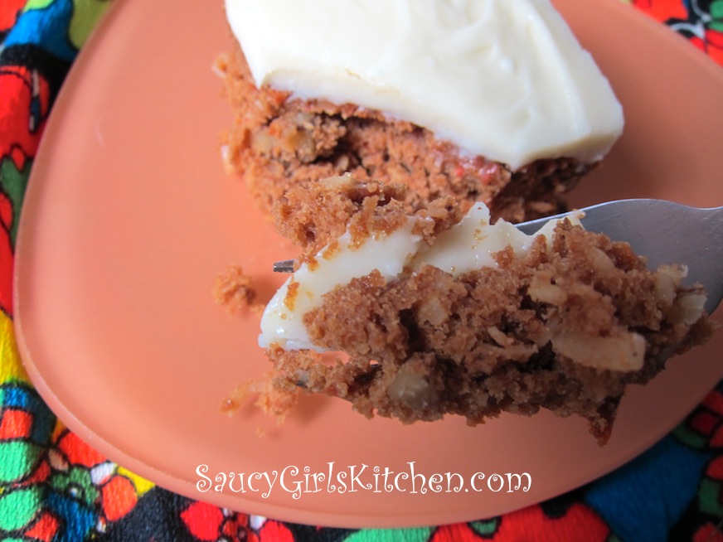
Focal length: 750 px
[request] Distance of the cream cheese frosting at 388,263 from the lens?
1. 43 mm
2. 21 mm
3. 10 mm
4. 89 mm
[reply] 4. 89 mm
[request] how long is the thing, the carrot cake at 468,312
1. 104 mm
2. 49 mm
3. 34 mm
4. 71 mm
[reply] 2. 49 mm
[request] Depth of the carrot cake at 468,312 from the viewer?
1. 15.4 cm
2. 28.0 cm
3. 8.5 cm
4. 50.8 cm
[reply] 3. 8.5 cm
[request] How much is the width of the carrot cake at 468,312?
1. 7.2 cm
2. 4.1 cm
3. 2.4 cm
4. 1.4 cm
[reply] 3. 2.4 cm
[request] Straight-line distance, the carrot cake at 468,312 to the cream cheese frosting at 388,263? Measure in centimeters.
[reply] 1.1 cm
